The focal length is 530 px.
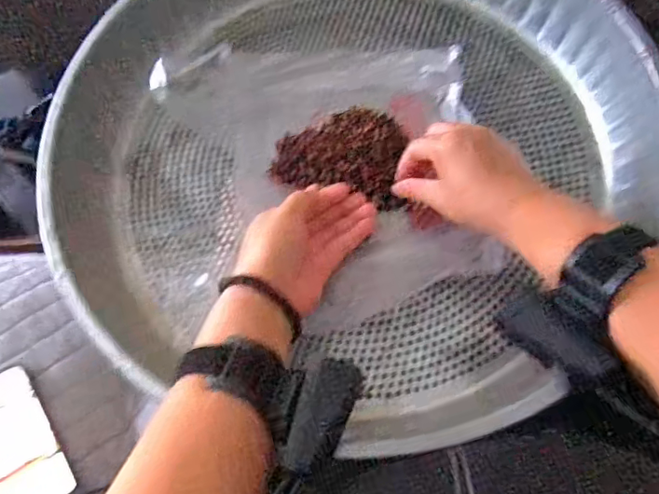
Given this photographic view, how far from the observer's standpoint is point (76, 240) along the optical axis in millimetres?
460

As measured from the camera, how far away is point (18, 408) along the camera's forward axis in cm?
49.5

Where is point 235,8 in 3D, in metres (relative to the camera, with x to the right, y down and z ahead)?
(-0.101, -0.255, 0.560)

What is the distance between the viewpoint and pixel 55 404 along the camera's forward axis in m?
0.499

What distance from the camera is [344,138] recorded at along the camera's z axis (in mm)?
487

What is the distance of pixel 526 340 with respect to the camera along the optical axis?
343mm

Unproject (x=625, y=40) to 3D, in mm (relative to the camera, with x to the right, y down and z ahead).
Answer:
(245, -171, 441)

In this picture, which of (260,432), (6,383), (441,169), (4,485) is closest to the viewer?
(260,432)

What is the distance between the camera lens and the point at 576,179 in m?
0.471

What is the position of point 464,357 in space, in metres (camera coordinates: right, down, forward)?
(0.107, 0.088, 0.423)

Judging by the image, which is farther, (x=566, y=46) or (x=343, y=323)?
(x=566, y=46)

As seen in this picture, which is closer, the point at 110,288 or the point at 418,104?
the point at 110,288

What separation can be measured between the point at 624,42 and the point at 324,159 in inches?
10.56

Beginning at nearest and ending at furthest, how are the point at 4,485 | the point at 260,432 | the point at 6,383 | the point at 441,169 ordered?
the point at 260,432
the point at 441,169
the point at 4,485
the point at 6,383

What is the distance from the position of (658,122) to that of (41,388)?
0.592 metres

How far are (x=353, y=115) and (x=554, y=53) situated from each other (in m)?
0.200

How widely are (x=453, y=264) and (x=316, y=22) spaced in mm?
310

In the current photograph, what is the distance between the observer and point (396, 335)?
0.433 meters

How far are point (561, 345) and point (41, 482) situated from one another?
450mm

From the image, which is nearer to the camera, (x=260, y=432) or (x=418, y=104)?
(x=260, y=432)

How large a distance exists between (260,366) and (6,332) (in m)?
0.394

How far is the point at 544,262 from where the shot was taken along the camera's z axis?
366 millimetres

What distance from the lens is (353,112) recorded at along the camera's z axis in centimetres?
50.0
